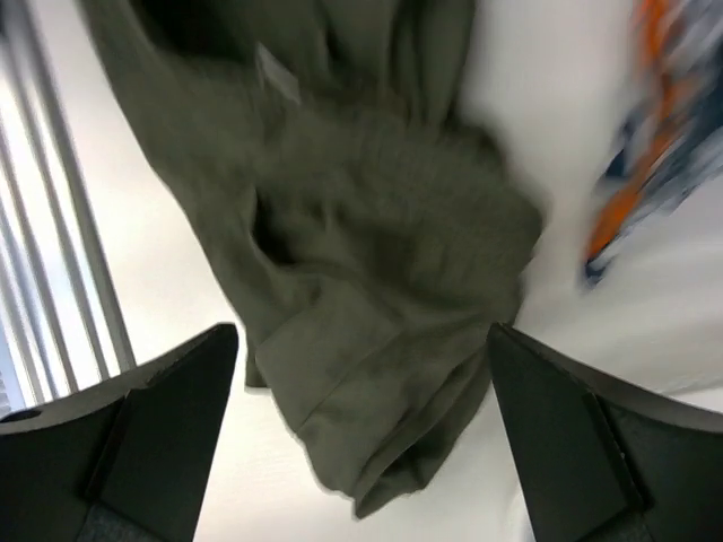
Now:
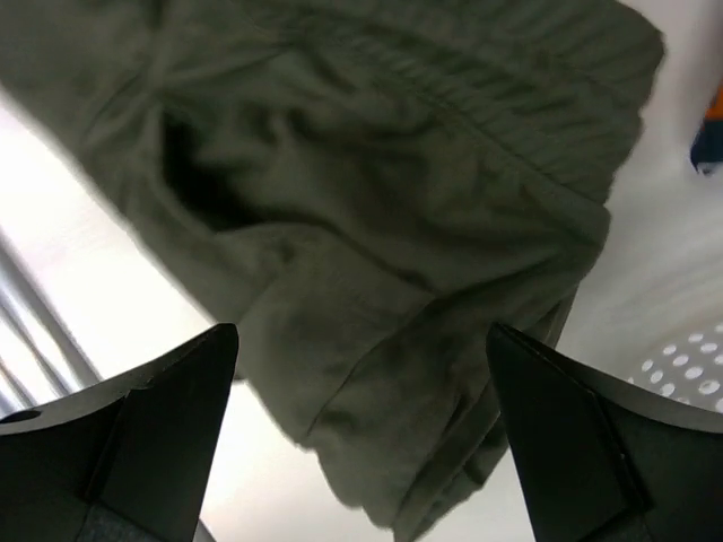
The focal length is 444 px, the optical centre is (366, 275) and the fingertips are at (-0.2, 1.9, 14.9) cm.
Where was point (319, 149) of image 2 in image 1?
[350, 229]
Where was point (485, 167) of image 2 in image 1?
[448, 253]
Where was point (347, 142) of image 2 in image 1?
[368, 228]
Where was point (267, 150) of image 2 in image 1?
[317, 224]
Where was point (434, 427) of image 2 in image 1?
[390, 420]
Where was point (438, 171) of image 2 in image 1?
[420, 252]
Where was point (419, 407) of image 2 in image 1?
[383, 405]
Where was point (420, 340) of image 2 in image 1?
[392, 361]
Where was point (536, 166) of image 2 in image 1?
[477, 255]
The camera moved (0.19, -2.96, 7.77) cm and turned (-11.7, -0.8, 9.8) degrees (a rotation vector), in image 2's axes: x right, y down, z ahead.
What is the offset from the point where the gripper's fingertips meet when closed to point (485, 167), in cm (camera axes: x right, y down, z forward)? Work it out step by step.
Match in image 1: (448, 253)
Lens distortion: small
Without the rotation = (448, 253) rotated by (11.7, 0.8, -9.8) degrees = (444, 145)
Shift in x = 444 − 485 = -41 px
Pixels from centre = 444 − 366 = 78 px
Depth = (focal length × move right − pixels from centre × move ahead) / shift = (444 × 0.19 − 78 × 7.77) / (-41) = (84.36 − 606.06) / (-41) = -521.7 / (-41) = 12.7 cm
Right of the camera = (x − centre x) × depth / focal length = (485 − 366) × 12.7 / 444 = 3.4 cm
Down from the camera = (y − centre y) × depth / focal length = (167 − 275) × 12.7 / 444 = -3.1 cm
From the fingertips = (right, down, depth) − fingertips = (3.4, -3.1, 12.7) − (-0.2, 1.9, 14.9) = (3.6, -5.0, -2.2) cm
Would closing now pinch that exact spot? no
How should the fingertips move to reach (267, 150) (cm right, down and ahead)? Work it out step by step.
Match in image 1: (317, 224)
Lens distortion: small
Without the rotation = (317, 224) rotated by (11.7, 0.8, -9.8) degrees = (305, 138)
Shift in x = 305 − 267 = 38 px
Pixels from centre = 305 − 366 = -61 px
Depth = (focal length × move right − pixels from centre × move ahead) / shift = (444 × 0.19 − (-61) × 7.77) / 38 = (84.36 − (-473.97)) / 38 = 558.33 / 38 = 14.7 cm
Right of the camera = (x − centre x) × depth / focal length = (267 − 366) × 14.7 / 444 = -3.3 cm
Down from the camera = (y − centre y) × depth / focal length = (150 − 275) × 14.7 / 444 = -4.1 cm
From the fingertips = (right, down, depth) − fingertips = (-3.3, -4.1, 14.7) − (-0.2, 1.9, 14.9) = (-3.1, -6.0, -0.2) cm
Would closing now pinch that exact spot? no
